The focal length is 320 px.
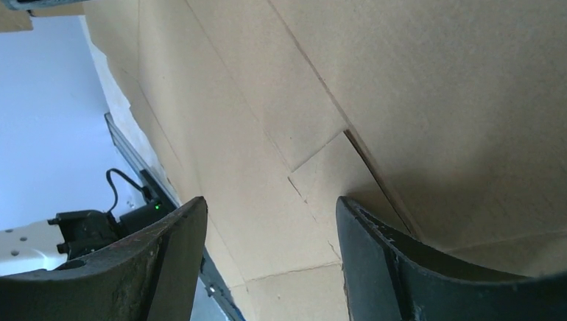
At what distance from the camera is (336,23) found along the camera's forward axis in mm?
118

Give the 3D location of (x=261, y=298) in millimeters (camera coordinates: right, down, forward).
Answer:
(-21, 130, 300)

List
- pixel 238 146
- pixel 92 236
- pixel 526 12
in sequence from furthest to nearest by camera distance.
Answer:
pixel 92 236 > pixel 238 146 > pixel 526 12

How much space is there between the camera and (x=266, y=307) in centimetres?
29.9

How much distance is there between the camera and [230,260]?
337 millimetres

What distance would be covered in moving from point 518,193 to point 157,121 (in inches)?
13.60

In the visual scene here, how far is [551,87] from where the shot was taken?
7.6 centimetres

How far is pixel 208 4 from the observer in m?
0.183

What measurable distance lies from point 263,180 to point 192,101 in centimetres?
9.8

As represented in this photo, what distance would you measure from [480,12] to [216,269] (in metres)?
0.376

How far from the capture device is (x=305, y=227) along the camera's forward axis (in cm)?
19.0

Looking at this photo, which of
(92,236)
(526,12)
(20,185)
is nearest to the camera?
(526,12)

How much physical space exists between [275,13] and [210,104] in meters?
0.103

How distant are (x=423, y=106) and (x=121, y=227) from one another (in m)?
0.436

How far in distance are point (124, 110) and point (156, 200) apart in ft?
0.487

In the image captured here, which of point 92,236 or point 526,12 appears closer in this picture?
point 526,12

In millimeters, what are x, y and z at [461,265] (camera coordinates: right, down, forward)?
(42, 25, 75)

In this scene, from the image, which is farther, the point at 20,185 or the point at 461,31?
the point at 20,185

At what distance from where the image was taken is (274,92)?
6.46 inches

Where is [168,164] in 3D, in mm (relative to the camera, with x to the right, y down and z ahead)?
(-141, 5, 391)

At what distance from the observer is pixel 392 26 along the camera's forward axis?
0.101 metres

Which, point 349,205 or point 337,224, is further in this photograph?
point 337,224

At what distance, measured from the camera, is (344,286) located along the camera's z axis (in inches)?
7.11
